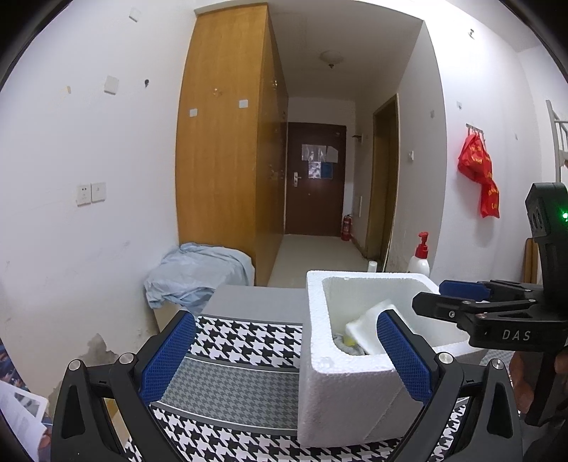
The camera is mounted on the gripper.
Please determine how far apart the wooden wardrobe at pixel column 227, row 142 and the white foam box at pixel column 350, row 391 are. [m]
~1.43 m
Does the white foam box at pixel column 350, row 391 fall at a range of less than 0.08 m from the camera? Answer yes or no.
no
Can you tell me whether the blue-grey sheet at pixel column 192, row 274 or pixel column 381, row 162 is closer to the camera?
the blue-grey sheet at pixel column 192, row 274
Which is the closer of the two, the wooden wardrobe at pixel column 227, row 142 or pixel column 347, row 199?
the wooden wardrobe at pixel column 227, row 142
